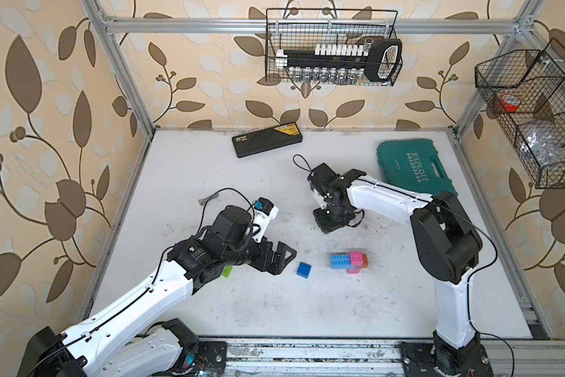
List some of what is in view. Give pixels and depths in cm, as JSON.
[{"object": "dark blue lego brick", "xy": [304, 269], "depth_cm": 88.0}, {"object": "black yellow tool case", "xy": [252, 142], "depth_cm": 116.7}, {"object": "aluminium base rail", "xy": [241, 360], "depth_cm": 76.7}, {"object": "green plastic tool case", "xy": [416, 164], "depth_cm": 105.8}]
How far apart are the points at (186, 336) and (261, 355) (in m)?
0.203
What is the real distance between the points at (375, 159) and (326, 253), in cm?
39.8
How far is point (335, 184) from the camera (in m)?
0.745
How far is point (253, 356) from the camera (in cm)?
76.6
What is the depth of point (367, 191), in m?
0.657
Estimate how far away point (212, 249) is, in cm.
60.5
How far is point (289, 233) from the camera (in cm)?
97.1
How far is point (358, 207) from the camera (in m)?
0.702
